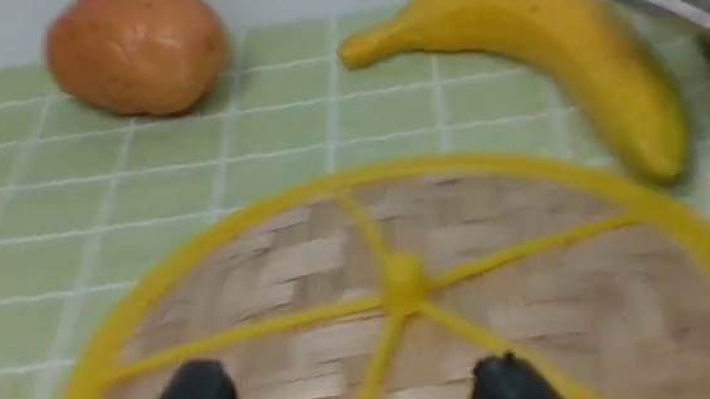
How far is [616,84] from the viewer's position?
438mm

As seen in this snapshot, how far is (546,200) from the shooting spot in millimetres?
403

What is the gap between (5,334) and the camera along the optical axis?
16.10 inches

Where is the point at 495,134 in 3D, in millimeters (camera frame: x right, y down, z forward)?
(57, -27, 471)

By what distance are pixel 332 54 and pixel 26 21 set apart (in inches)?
6.12

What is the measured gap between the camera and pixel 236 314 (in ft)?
1.215

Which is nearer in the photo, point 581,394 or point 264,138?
point 581,394

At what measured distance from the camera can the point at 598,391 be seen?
323 millimetres

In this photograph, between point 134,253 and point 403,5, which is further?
point 403,5

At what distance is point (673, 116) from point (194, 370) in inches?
13.43

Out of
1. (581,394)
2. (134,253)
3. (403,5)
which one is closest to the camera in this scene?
(581,394)

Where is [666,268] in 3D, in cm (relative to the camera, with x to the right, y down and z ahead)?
(9.7, 2.1, 36.5)

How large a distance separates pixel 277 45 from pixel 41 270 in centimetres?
18.3

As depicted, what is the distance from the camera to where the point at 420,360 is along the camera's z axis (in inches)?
13.25

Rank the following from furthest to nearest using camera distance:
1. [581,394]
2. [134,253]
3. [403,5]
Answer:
[403,5] → [134,253] → [581,394]

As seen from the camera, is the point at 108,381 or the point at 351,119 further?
the point at 351,119

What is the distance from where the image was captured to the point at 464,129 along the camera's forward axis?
0.478 m

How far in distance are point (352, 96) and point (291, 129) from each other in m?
0.035

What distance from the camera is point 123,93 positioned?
1.642 ft

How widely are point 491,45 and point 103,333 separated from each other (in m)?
0.222

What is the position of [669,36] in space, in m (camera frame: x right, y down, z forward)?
(0.137, -0.071, 0.503)

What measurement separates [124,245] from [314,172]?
0.082 metres

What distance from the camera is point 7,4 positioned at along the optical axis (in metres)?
0.562
